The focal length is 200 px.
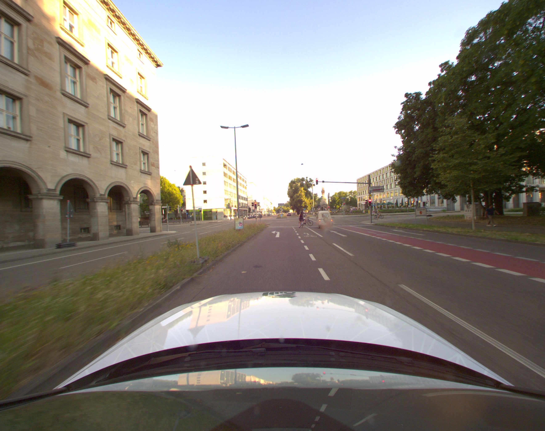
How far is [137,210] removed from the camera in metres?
20.7

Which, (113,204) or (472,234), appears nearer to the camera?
(472,234)

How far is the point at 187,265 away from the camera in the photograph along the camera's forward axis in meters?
5.44

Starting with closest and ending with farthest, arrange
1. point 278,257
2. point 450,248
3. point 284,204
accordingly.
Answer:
point 278,257, point 450,248, point 284,204

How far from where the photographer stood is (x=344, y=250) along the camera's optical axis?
8330mm

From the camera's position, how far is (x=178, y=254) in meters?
6.70

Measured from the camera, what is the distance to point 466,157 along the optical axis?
43.0 ft

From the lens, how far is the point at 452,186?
12.7 metres

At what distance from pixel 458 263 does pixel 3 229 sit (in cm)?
2421

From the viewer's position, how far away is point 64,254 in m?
11.2

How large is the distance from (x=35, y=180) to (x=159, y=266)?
13699mm

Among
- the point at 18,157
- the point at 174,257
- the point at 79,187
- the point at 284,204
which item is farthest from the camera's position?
the point at 284,204

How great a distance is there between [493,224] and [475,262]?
46.0ft

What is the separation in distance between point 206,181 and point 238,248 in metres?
69.5

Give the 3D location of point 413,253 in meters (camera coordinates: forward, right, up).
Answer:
(7.35, 4.96, -1.39)

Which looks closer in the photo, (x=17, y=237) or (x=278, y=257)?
(x=278, y=257)

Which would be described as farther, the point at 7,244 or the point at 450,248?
the point at 7,244

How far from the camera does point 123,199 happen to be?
65.2 feet

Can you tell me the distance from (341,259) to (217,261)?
401 centimetres

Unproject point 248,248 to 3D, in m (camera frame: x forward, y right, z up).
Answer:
(9.16, -1.23, -1.49)

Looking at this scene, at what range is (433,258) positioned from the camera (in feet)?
21.4

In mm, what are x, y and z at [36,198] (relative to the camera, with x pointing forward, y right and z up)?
(12612, -14826, 948)

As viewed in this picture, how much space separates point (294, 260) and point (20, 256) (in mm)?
14088
